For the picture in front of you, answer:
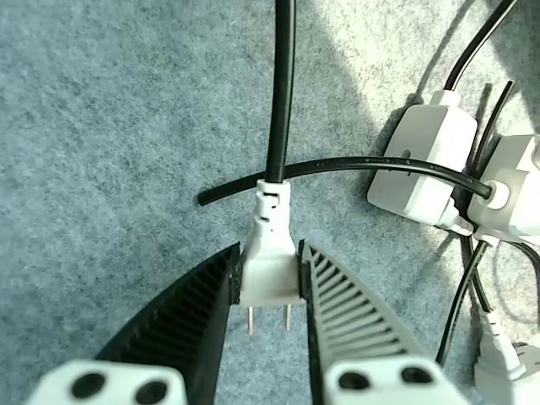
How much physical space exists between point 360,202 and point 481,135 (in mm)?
74

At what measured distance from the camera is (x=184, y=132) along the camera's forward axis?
0.494ft

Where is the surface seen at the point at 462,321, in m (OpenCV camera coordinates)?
(0.111, 0.069, 0.221)

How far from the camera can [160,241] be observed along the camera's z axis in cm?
15.7

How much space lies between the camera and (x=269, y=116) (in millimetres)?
160

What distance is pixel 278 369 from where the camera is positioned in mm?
189

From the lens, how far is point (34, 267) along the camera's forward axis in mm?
144

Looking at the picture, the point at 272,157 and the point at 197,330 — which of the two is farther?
the point at 272,157

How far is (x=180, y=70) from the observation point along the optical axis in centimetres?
14.5

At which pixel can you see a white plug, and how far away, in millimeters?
(271, 283), 125 millimeters

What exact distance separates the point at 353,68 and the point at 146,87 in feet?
0.287

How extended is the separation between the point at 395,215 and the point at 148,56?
0.436ft

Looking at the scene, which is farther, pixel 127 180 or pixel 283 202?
pixel 127 180

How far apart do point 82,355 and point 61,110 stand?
0.098 meters

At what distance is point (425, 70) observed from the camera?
178 mm

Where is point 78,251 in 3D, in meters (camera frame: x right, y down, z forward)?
(-0.074, 0.019, 0.148)

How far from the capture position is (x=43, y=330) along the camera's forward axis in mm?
150

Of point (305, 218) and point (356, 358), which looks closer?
point (356, 358)
